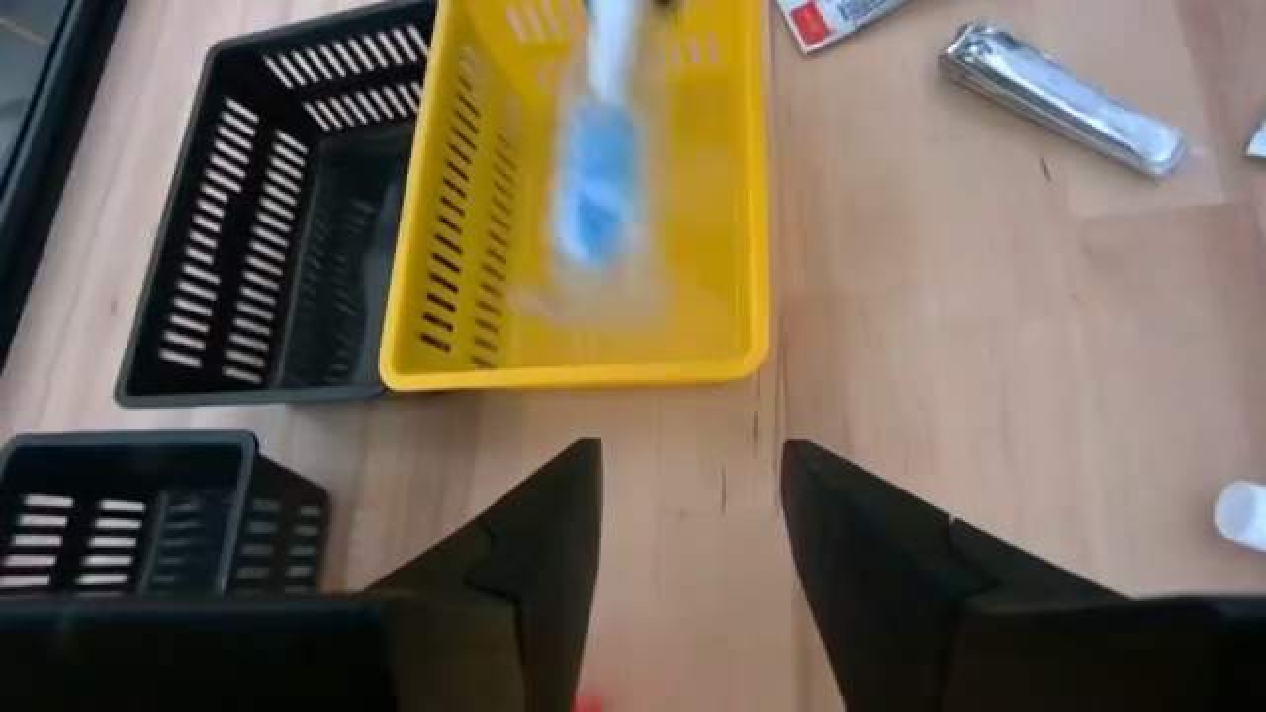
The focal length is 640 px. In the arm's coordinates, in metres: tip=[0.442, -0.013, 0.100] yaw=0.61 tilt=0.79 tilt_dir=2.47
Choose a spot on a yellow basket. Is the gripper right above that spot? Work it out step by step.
Yellow basket: at (463, 343)
Spot straight below the gripper: (763, 546)
Gap right in the image ~ -0.092 m
Gap up in the image ~ 0.067 m
Image right, in the arm's axes = (cos(yaw), sin(yaw)) = (cos(0.61), sin(0.61)) = (0.820, 0.573)
Image up, in the arm's axes = (-sin(yaw), cos(yaw)) = (-0.573, 0.820)
Move = gap right * image right + gap up * image up = -0.092 * (0.820, 0.573) + 0.067 * (-0.573, 0.820) = (-0.114, 0.002) m
Goal = tip + move = (0.442, -0.013) + (-0.114, 0.002) = (0.328, -0.011) m
Length of the move = sqrt((-0.114)**2 + 0.002**2) = 0.114 m
Lined up (within 0.02 m)? 0.114 >= 0.02, so no
